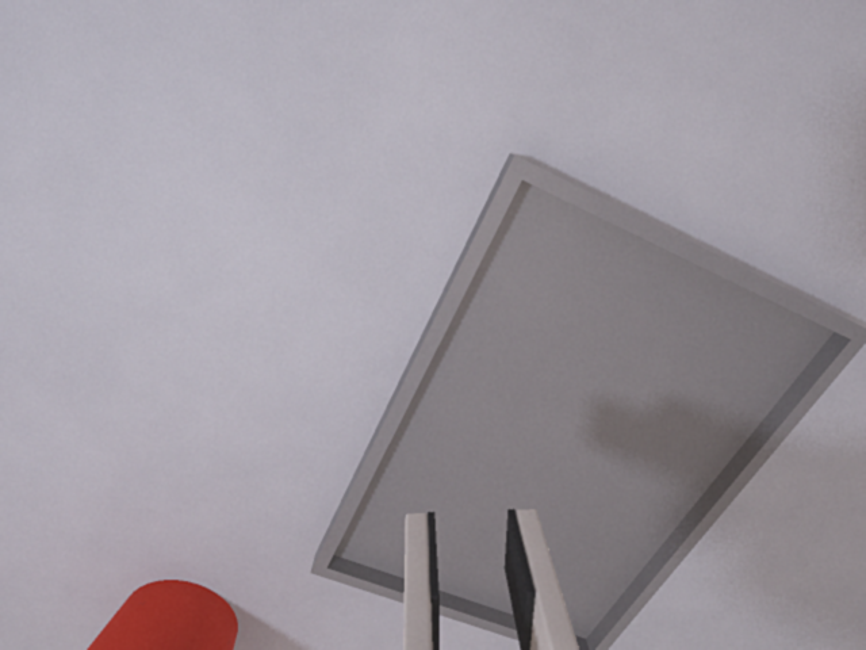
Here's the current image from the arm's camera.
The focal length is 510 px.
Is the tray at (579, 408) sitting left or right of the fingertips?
Aligning the TCP with the tray at (579, 408) requires a shift to the right.
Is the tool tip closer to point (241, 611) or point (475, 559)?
In the comparison of point (241, 611) and point (475, 559), the gripper's nearest is point (475, 559).
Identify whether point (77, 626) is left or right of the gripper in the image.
Compared with the jaws, point (77, 626) is off to the left.
